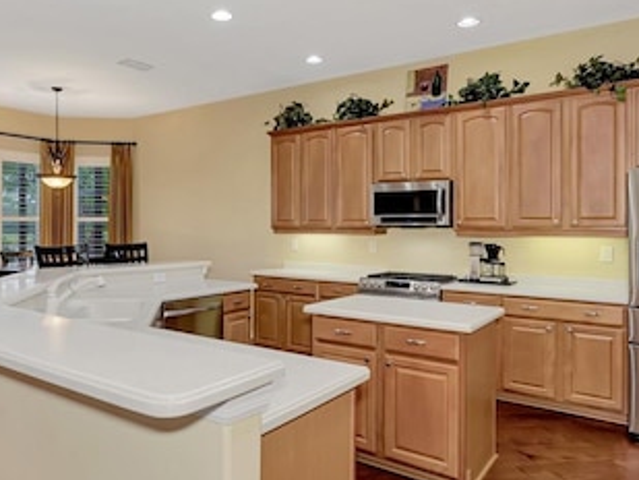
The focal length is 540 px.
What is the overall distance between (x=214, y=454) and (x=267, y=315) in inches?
176

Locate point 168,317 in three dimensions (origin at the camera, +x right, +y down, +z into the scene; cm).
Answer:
(-105, 53, 360)

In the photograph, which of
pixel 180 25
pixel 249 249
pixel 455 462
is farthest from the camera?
pixel 249 249

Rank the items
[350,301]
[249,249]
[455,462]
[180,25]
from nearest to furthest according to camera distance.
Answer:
[455,462] → [350,301] → [180,25] → [249,249]

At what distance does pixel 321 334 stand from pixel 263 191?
3.46 metres

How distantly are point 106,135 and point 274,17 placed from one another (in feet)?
14.7

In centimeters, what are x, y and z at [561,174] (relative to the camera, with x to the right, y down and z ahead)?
(181, -50, 431)

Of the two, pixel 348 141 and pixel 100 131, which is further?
pixel 100 131

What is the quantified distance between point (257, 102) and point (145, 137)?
204cm

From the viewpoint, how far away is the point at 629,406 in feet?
12.5

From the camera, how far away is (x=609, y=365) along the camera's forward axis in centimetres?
394

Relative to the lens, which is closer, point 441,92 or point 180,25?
point 180,25

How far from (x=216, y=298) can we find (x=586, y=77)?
3.19 m

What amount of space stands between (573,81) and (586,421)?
2515mm

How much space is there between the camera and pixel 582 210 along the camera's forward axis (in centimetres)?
423

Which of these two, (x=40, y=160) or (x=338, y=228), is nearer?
(x=338, y=228)

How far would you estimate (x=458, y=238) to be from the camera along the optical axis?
509 centimetres

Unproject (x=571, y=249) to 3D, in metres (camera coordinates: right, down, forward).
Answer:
(2.00, 0.07, 4.59)

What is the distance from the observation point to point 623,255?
14.4ft

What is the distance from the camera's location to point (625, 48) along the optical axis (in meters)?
4.35

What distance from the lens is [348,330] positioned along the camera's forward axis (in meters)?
3.10

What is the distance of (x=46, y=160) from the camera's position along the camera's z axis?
23.1 ft

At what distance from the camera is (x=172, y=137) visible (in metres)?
7.19
